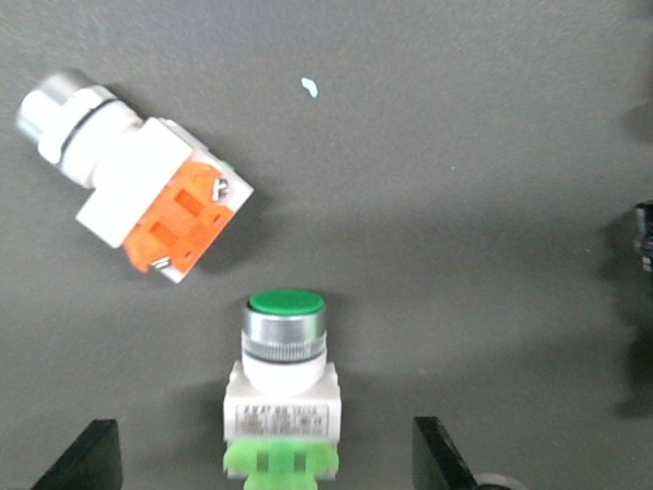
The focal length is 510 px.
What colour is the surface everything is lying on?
Dark grey.

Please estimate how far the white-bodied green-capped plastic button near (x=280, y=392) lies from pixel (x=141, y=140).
My estimate is 0.086 meters.

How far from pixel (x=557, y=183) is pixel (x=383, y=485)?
I get 0.129 meters.

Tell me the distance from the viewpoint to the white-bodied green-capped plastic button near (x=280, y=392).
Maybe 0.157 meters.

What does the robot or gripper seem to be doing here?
It seems to be getting ready to pick up one of the push-button switches, though nothing is gripped yet.

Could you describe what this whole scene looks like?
Two push-button switch parts with white bodies and metal collars lie on a plain grey surface, one with an orange section and the other with green parts. Dark gripper fingers show at the bottom edge, and part of a dark object is visible at the right edge. A tiny pale scrap also lies on the surface.

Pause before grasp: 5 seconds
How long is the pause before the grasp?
The pause before the grasp is 5 seconds.

